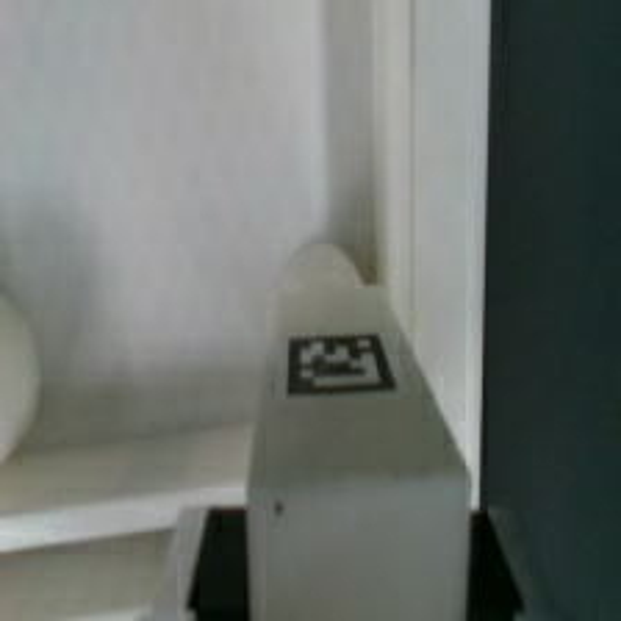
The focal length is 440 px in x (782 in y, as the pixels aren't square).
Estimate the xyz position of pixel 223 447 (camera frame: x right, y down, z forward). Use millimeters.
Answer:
(-32, 28, 152)

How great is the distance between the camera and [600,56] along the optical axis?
0.150m

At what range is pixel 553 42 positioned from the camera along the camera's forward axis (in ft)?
0.486

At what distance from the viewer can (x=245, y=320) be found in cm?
15.6

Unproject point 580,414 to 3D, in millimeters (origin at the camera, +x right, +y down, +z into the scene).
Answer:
(103, 24, 171)

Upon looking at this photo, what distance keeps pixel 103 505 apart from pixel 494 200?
0.143 m

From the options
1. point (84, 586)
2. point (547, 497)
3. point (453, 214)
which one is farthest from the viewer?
point (547, 497)

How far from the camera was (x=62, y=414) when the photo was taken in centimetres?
15.8

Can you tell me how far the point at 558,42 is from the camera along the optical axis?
14.8 cm

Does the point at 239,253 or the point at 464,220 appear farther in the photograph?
the point at 239,253

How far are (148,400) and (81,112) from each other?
5.9 centimetres

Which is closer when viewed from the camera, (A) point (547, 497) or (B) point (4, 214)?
(B) point (4, 214)

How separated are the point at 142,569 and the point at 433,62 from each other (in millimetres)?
132

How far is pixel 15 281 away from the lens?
0.494 feet

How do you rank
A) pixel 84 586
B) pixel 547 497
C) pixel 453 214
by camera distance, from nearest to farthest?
pixel 453 214 → pixel 84 586 → pixel 547 497

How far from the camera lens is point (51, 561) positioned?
157 mm

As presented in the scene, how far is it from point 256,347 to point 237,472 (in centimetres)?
2.8

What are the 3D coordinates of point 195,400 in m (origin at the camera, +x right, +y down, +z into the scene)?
(-0.044, 0.020, 0.160)

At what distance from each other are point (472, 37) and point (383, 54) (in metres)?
0.024

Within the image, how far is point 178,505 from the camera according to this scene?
139 millimetres

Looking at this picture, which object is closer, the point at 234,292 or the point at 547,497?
the point at 234,292

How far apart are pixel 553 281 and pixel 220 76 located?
125mm

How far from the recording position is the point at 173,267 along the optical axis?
6.00 inches
